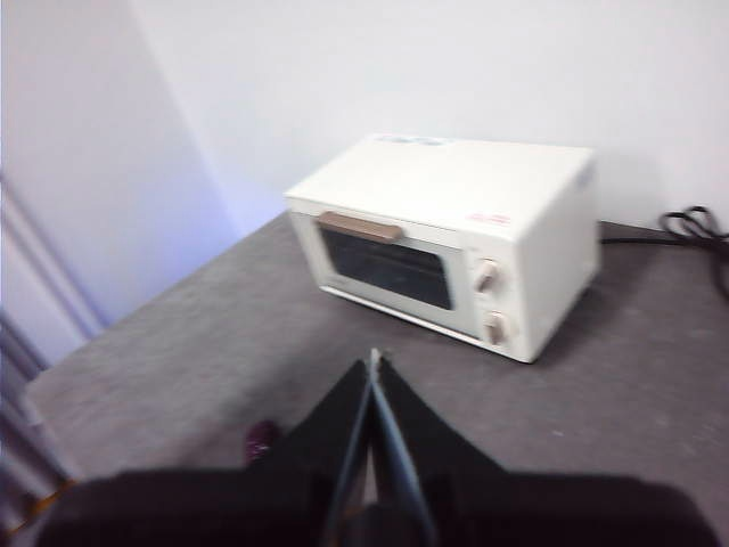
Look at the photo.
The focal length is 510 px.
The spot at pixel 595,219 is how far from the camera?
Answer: approx. 65.3 cm
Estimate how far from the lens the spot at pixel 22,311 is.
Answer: approx. 136.8 cm
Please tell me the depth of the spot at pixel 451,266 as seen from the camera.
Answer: approx. 58.8 cm
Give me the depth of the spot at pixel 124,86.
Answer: approx. 136.0 cm
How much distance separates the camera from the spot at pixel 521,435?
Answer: approx. 55.8 cm
